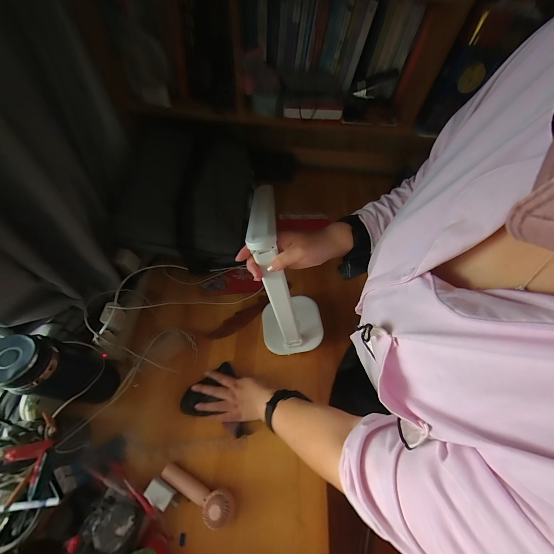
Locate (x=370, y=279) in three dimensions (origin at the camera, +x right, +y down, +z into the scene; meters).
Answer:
(0.120, 0.004, 0.308)

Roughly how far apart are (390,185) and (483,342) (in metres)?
1.068

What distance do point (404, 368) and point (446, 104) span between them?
688 mm

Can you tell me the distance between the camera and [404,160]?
973 millimetres

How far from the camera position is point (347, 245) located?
1.261ft

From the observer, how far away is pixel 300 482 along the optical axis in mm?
493

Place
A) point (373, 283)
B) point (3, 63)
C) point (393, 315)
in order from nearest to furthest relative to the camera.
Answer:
point (393, 315) → point (373, 283) → point (3, 63)

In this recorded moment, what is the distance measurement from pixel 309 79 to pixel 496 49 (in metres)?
0.397

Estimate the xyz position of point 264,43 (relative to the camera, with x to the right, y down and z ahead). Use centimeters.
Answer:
(-3.0, -53.6, 55.3)

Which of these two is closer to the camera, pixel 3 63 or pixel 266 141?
pixel 3 63

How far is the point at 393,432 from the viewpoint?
0.254m

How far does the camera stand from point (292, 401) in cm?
41.9

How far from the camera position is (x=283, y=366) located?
23.98 inches

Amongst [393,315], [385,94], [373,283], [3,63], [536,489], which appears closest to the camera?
[536,489]

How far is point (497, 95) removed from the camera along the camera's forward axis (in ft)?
0.693

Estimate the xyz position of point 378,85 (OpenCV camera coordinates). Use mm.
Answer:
(249, -471, 589)

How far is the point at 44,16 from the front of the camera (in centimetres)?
40.6

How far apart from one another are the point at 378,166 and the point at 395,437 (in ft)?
3.255

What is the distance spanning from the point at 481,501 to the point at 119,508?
1.708ft

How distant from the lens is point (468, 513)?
160 mm

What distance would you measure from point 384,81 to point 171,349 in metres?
0.825

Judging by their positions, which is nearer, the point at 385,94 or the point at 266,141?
the point at 385,94

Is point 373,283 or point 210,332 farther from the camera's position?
point 210,332
